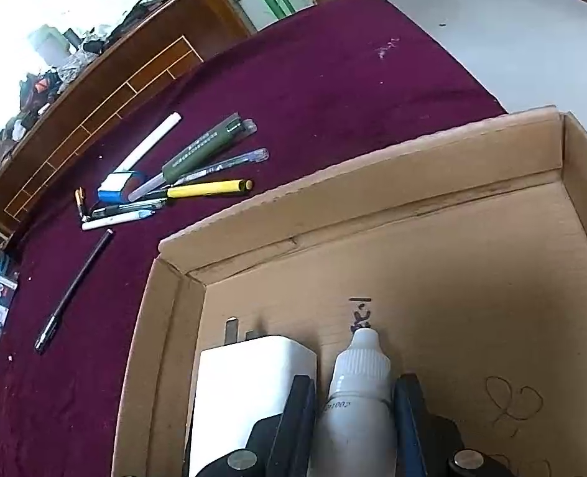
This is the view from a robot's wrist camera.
Does the white charger at (247, 400) lie farther from the camera than the surface at (347, 134)? Reply YES or NO. Answer: NO.
Distance of the white dropper bottle at (355, 431) from the lens? Answer: Roughly 9.1 centimetres.
What is the distance between the camera and the surface at (272, 423)? Answer: Its depth is about 9.1 centimetres.
Which is further off, the surface at (416, 291) or the surface at (426, 34)? Answer: Probably the surface at (426, 34).
